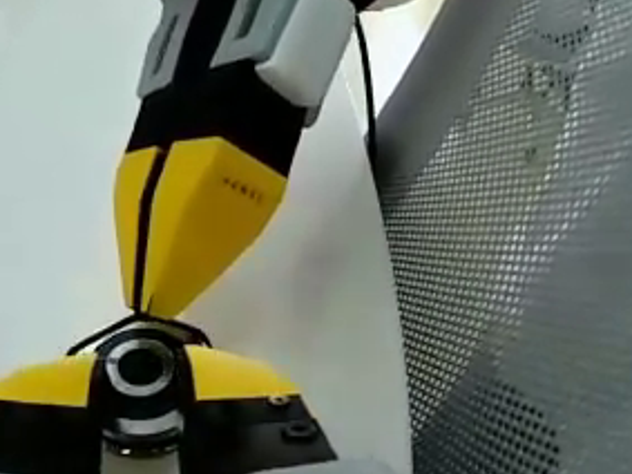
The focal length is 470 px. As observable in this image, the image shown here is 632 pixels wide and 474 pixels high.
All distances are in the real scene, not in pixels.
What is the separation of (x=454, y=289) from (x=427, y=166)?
74 mm

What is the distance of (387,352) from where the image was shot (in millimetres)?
167

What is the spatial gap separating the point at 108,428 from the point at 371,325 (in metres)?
0.098

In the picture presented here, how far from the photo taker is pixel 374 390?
15.5 cm

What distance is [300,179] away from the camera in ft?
0.774

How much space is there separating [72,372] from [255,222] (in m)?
0.059

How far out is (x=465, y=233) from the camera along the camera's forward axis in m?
0.214

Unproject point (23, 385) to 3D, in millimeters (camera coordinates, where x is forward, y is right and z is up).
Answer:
(81, -57, -34)

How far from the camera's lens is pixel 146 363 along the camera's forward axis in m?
0.128

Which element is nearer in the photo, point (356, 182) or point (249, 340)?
point (249, 340)

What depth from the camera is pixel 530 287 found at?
179mm

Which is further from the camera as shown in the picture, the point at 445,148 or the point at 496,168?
the point at 445,148

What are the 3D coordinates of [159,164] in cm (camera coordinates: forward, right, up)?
(12.5, -4.3, 2.0)

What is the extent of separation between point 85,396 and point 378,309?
4.58 inches

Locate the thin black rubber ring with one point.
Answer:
(121, 329)

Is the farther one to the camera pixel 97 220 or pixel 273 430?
pixel 97 220

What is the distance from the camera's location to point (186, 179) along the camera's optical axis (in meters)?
0.111

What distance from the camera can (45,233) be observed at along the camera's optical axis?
0.583 ft
